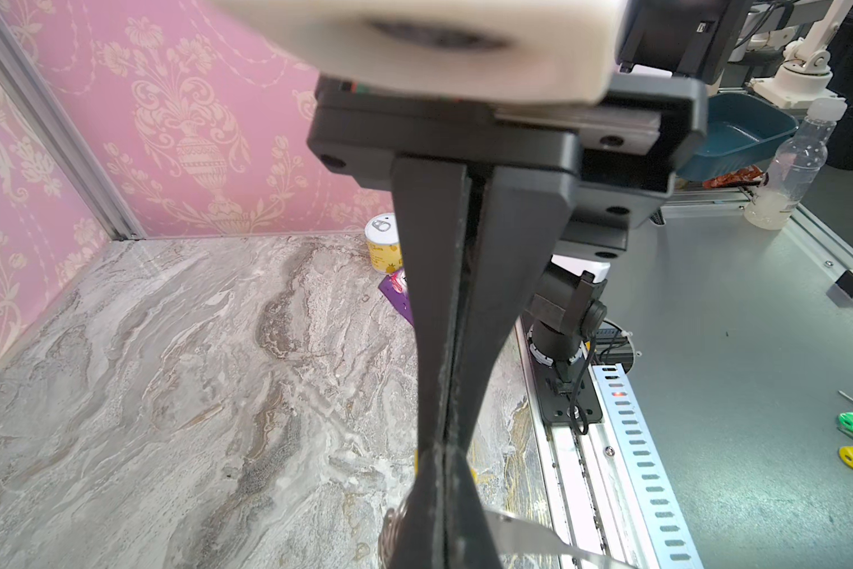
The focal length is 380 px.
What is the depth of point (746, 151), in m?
0.68
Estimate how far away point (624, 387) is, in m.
0.47
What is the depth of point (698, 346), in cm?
50.9
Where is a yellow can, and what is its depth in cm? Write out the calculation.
Position in the image: (380, 229)
Opposite edges: (378, 215), (388, 273)
Apparent span = √((388 − 378)² + (273 − 215)²) = 59 px
Physical span ≈ 8.9 cm
Depth = focal length × physical span / apparent span = 380 × 8.9 / 59 = 57.3 cm
